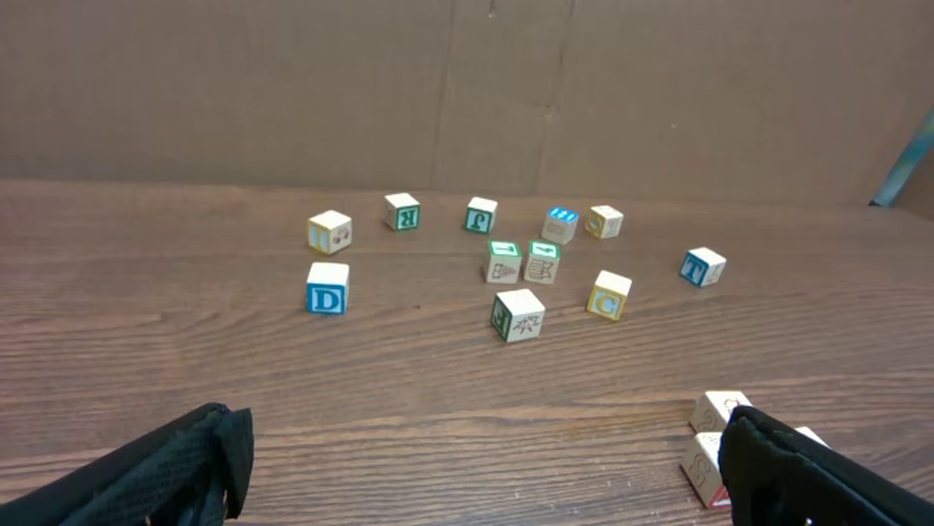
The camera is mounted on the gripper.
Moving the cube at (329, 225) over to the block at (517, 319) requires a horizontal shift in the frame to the right.
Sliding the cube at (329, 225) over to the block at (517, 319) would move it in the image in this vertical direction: down.
